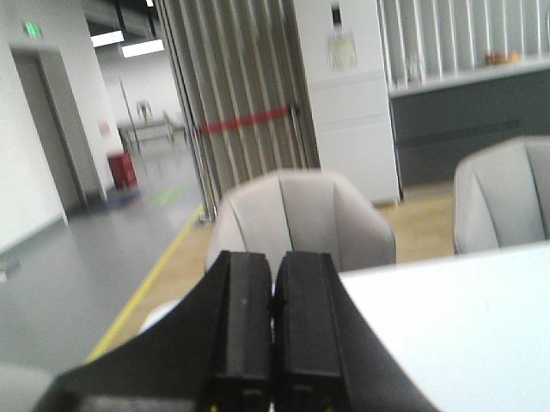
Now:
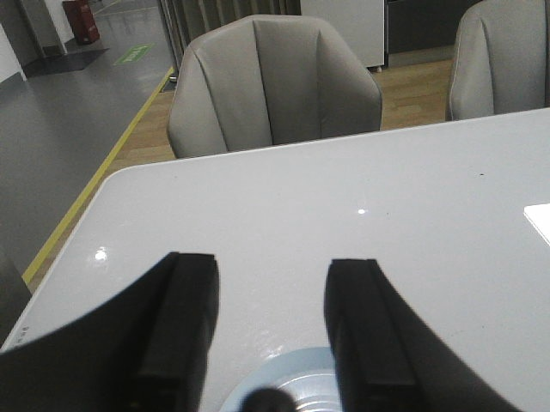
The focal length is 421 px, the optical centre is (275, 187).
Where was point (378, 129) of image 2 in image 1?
[394, 262]
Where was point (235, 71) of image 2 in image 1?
[264, 217]
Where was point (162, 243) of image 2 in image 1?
hidden
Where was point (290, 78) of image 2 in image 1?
[312, 222]
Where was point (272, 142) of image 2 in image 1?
hidden
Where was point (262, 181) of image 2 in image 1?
hidden
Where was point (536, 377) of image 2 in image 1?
out of view
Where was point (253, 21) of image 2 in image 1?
[279, 178]
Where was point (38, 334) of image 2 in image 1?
out of view
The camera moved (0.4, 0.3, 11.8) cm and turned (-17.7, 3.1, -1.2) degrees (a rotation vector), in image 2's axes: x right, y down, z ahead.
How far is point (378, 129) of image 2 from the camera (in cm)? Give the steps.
Match in image 1: (394, 262)
Lens distortion: small
Corrected for the turn = (394, 262) rotated by (17.7, -3.1, 1.2) degrees = (369, 133)
Disparity in x = 369 - 378 = -9 px, too small to triangulate
Depth: about 96.6 cm
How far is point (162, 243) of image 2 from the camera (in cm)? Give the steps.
Match in image 1: hidden, so can't triangulate
Depth: about 59.8 cm
